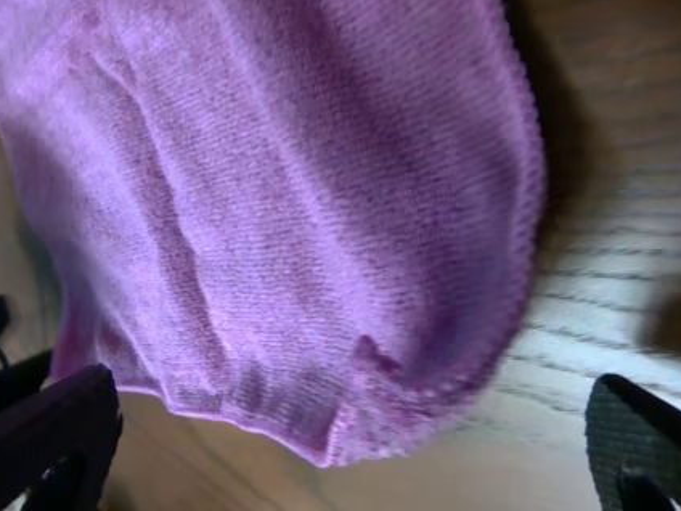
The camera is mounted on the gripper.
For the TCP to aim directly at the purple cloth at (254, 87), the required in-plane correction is 0.02 m to the left and 0.05 m up.
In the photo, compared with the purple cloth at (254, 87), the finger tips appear lower.
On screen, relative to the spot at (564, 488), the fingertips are higher.
